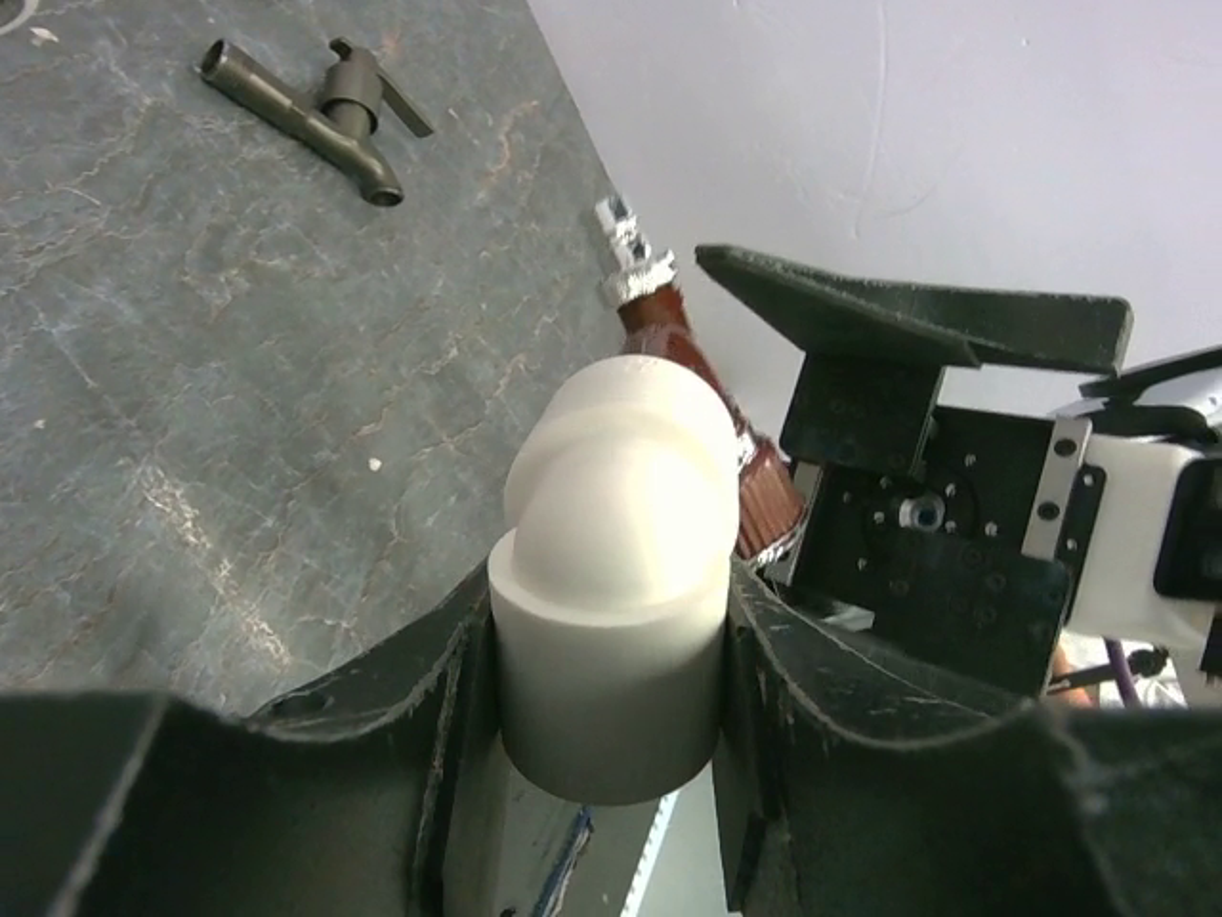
Prompt: From the camera's view, which side of the white elbow fitting should you push, right or left, to slide it away from the dark grey faucet?
Response: Left.

Prompt: In this photo, which edge of the white elbow fitting faces toward the dark grey faucet: left or right?
Response: Left.

Prompt: If the image is revealed gradually from the bottom up, which of the white elbow fitting or the dark grey faucet appears last?
Response: The dark grey faucet.

